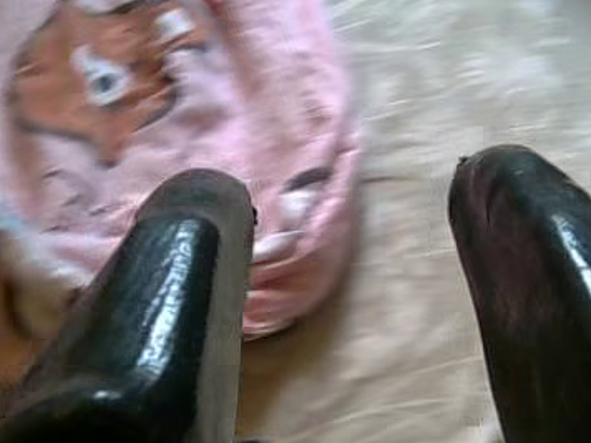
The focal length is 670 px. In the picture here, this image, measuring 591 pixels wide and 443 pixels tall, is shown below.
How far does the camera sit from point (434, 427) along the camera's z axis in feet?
1.267

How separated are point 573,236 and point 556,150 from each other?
493 millimetres

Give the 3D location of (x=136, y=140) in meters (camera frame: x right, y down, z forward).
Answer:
(-0.117, -0.059, 0.516)

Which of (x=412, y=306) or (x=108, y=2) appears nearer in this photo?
(x=412, y=306)

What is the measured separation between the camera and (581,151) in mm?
519

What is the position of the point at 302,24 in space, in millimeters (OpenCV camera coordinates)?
(8, -164, 575)

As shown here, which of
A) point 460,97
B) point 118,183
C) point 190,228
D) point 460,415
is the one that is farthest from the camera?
point 460,97

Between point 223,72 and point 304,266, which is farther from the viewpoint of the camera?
point 223,72

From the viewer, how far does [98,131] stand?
20.98 inches

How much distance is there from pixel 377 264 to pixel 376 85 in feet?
0.623

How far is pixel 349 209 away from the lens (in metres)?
0.455

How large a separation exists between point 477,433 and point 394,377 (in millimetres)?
61

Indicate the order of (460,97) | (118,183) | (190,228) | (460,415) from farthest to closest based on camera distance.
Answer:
(460,97) > (118,183) > (460,415) > (190,228)

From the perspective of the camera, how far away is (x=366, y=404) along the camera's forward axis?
400mm

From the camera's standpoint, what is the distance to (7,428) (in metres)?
0.065

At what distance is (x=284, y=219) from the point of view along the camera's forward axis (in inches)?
16.88

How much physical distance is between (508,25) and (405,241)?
275mm

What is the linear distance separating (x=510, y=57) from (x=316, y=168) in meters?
0.251

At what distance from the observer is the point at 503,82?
57.6 cm

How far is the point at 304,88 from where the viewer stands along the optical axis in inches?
20.59

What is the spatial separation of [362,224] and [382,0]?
11.09 inches

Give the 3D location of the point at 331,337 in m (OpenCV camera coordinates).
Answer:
(0.024, 0.076, 0.429)

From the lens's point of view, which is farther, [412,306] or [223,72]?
[223,72]
